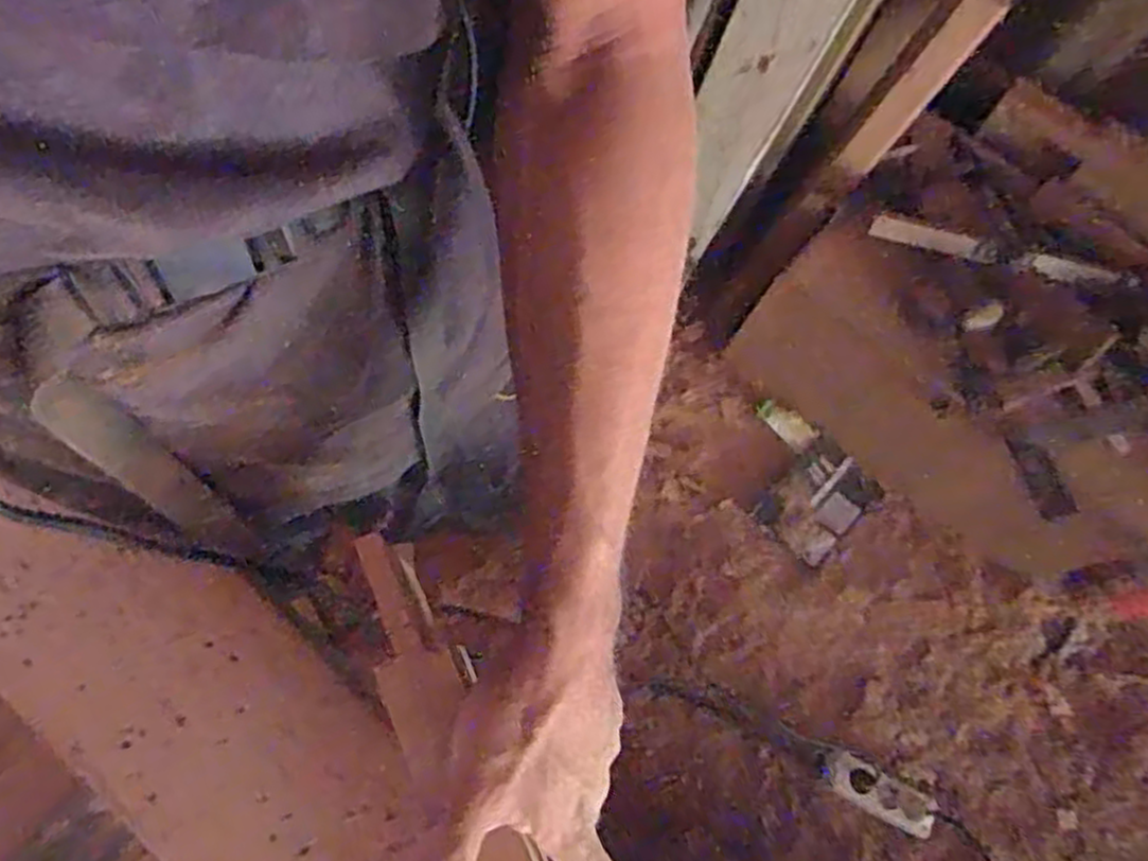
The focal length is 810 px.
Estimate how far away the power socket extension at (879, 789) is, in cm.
118.6
